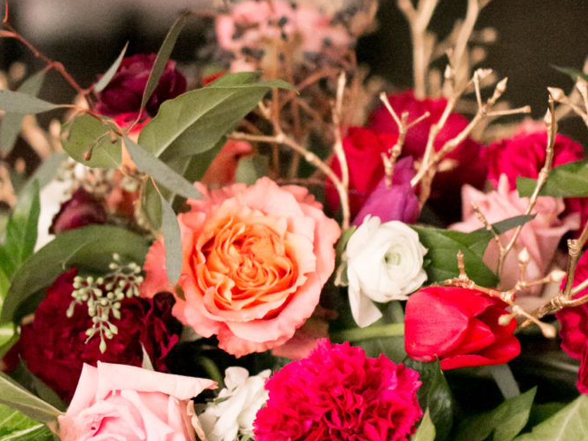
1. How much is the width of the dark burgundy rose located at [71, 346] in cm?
7.5 centimeters
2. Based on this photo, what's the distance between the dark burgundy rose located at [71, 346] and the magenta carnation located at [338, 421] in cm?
13.5 centimeters
